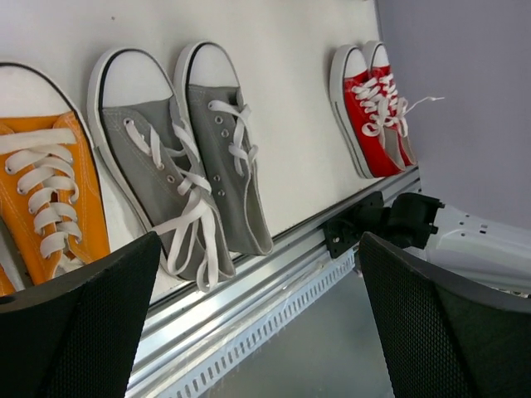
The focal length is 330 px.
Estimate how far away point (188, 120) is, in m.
0.359
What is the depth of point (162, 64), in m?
0.361
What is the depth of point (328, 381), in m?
0.575
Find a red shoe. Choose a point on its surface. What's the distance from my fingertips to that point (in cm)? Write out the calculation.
Where the fingertips would meet: pixel (259, 240), depth ≈ 14.9 cm
Red shoe: pixel (360, 107), depth ≈ 57.2 cm
Ahead = object depth − fingertip depth = 57.2 − 14.9 = 42.3 cm
Right of the fingertips ≈ 16.9 cm
Down from the fingertips ≈ -18.3 cm
Total distance = √(ahead² + right² + down²) = √(42.3² + 16.9² + (-18.3)²) = 49.1 cm
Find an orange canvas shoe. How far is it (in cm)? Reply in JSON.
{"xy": [51, 194], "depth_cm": 24.4}
